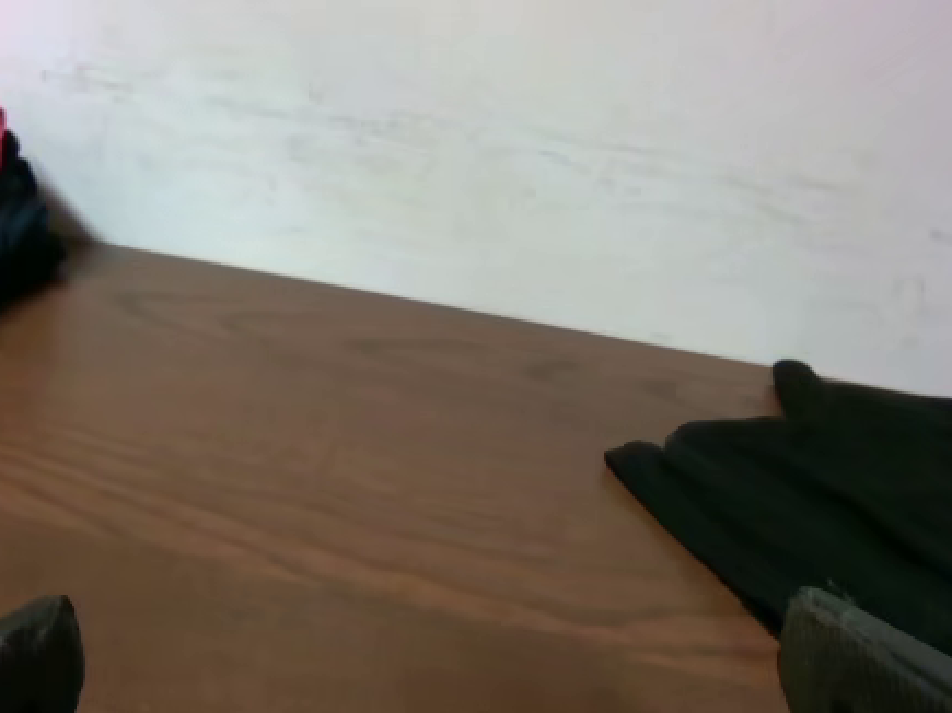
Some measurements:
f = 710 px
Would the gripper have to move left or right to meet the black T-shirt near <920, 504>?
Right.
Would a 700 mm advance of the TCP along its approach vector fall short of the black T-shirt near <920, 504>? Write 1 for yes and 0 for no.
0
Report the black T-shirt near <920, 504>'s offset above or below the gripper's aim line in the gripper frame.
167 mm down.
